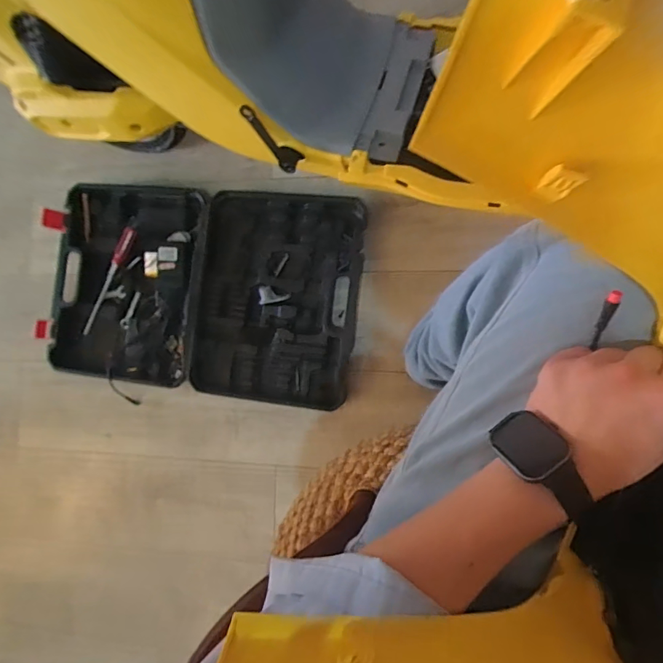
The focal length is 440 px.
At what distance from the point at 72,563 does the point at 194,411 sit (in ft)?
1.499

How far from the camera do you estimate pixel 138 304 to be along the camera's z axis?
0.912 metres

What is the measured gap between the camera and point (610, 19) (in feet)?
0.398

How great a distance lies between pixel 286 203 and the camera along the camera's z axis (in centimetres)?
88.3

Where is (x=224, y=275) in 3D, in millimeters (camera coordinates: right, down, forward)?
(-213, -112, 887)

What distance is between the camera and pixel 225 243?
0.893 m

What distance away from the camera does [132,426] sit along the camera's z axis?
892 mm

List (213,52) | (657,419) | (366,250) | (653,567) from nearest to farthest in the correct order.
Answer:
(657,419) < (653,567) < (213,52) < (366,250)

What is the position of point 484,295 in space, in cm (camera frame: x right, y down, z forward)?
(14.6, -3.4, 42.3)

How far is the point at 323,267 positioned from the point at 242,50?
16.16 inches

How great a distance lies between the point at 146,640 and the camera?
1079 millimetres

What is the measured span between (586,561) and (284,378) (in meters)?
0.601

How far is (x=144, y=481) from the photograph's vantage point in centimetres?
91.6

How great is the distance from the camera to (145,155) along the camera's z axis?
0.920 metres

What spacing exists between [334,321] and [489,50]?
711 millimetres

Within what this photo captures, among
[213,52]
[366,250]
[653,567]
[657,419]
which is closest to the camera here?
[657,419]

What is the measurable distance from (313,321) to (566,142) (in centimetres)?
68.9

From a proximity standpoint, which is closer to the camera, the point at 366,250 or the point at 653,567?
the point at 653,567

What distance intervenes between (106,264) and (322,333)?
1.600 feet

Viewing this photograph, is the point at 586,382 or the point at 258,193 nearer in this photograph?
the point at 586,382

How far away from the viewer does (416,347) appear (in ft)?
2.306

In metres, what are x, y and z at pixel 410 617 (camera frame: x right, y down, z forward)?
(0.048, 0.175, 0.272)

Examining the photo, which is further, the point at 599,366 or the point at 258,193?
the point at 258,193
